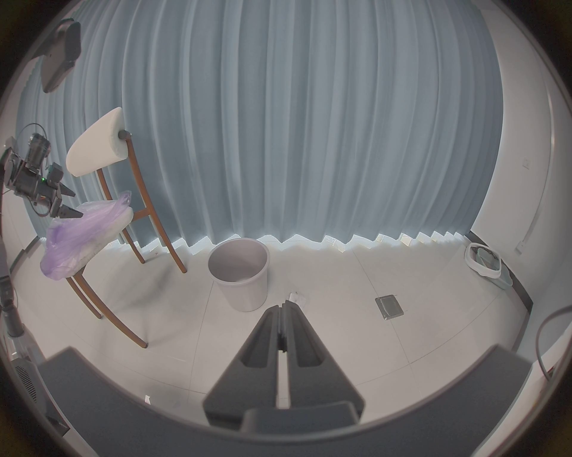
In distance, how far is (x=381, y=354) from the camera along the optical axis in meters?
0.392

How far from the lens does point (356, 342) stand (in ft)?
1.437

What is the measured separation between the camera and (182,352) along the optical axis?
1.267 feet

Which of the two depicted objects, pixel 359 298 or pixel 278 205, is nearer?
pixel 359 298

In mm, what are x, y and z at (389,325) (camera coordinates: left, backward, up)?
(-408, -474, -379)

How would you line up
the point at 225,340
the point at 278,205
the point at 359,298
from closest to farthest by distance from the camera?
the point at 225,340 < the point at 359,298 < the point at 278,205

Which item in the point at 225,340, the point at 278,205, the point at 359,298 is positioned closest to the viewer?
the point at 225,340

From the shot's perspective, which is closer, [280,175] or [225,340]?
[225,340]

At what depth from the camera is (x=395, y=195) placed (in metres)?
0.748

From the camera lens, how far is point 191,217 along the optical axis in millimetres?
777

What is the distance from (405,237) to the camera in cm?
92.7

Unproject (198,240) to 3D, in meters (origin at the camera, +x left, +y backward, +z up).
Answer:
(0.532, -0.873, -0.069)

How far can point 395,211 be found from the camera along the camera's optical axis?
0.810 m

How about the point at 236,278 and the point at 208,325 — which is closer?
the point at 208,325

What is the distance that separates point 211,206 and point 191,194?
5.35 inches

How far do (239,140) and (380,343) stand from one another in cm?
96.6

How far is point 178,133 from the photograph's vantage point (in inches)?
21.35

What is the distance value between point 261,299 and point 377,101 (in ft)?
3.048

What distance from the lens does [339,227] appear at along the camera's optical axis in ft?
2.782

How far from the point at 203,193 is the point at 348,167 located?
2.301 ft

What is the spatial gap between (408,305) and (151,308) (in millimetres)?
1144

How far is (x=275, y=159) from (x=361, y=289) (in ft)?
2.282

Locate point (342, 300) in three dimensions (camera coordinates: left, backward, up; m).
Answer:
(-0.236, -0.585, -0.297)
